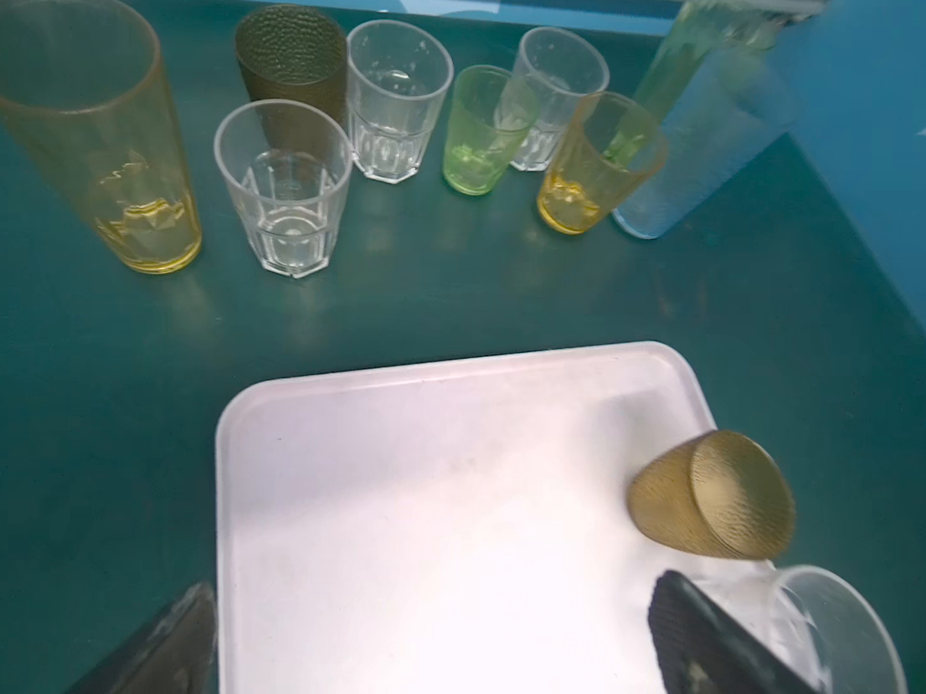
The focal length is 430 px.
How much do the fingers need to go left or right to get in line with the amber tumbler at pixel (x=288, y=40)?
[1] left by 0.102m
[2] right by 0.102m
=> 1
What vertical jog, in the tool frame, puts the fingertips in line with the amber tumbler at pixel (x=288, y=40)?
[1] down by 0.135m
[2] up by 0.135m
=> 2
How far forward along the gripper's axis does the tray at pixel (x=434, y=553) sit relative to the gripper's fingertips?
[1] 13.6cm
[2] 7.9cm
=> 1
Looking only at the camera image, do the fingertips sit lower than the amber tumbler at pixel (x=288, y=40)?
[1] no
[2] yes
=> 2
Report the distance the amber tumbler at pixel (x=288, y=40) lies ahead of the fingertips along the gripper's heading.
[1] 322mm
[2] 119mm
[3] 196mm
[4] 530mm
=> 1
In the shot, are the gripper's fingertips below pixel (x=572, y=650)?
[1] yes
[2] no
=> 2
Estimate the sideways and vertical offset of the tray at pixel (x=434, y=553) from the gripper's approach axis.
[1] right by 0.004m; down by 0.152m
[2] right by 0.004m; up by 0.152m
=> 1
